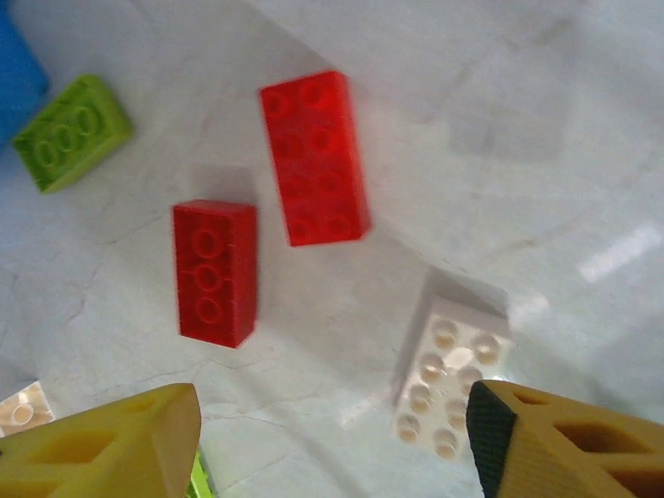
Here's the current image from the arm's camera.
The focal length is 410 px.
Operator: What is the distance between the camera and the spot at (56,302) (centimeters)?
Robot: It's roughly 25.2 centimeters from the lens.
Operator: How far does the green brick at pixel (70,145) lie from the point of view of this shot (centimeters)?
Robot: Looks like 20.4 centimeters.
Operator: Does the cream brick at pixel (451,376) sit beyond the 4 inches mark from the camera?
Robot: yes
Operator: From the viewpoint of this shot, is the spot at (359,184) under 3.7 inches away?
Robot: no
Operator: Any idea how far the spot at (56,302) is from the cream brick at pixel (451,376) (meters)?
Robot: 0.237 meters or so.
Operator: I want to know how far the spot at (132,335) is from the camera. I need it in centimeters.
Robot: Close to 23.8 centimeters.
